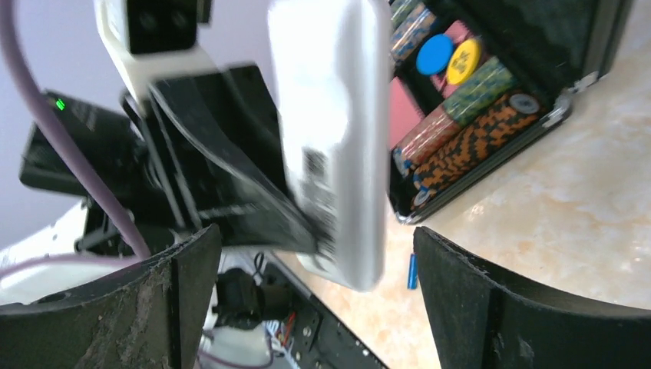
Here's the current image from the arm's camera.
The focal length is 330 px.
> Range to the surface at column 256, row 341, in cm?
66 cm
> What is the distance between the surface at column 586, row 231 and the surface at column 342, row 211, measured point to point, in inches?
10 in
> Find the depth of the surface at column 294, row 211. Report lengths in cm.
15 cm
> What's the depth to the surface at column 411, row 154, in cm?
39 cm
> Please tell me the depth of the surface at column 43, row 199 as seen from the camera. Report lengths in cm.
60 cm
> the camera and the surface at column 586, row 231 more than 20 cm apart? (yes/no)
Yes
